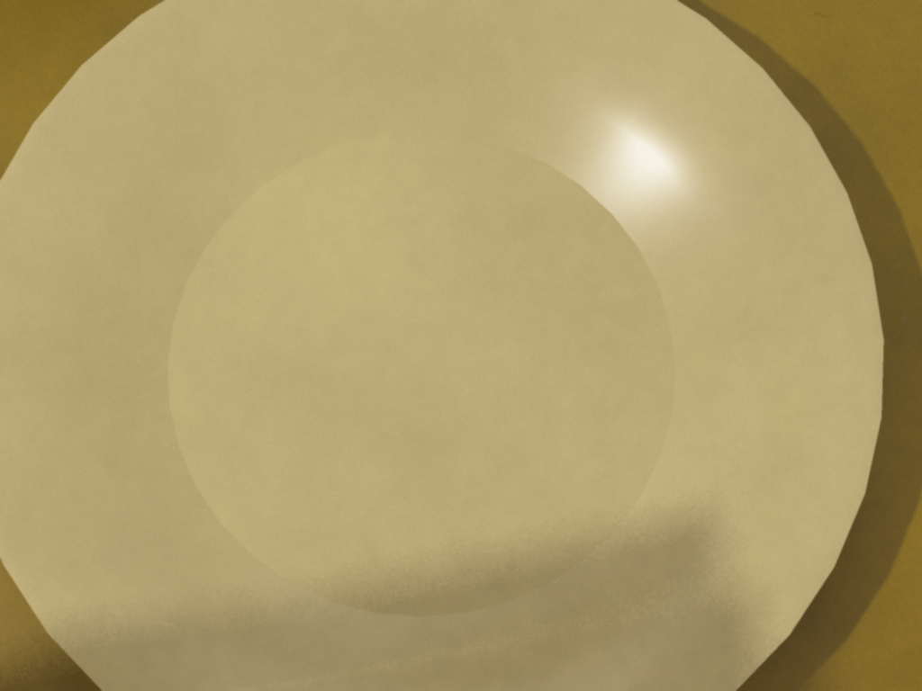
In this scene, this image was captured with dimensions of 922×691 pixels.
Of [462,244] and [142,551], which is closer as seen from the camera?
[142,551]

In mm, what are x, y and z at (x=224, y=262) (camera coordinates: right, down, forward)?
(-54, -19, 486)

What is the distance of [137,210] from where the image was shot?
18.98 inches

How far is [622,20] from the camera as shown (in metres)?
0.488

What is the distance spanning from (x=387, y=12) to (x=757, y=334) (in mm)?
113

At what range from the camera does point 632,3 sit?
1.596 ft

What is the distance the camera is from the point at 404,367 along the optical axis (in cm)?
47.8

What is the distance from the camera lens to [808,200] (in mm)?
473

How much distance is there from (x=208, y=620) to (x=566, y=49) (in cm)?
15.4

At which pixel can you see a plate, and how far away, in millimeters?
(428,351), 480 millimeters

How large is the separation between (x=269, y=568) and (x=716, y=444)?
10.2 cm

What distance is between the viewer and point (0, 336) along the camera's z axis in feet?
1.516

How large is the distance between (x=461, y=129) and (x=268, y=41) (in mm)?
49

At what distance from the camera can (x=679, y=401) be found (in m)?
0.476

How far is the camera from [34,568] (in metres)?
0.444

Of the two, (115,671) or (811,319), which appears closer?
(115,671)

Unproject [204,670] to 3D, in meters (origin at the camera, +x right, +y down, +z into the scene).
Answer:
(-0.053, 0.068, 0.444)
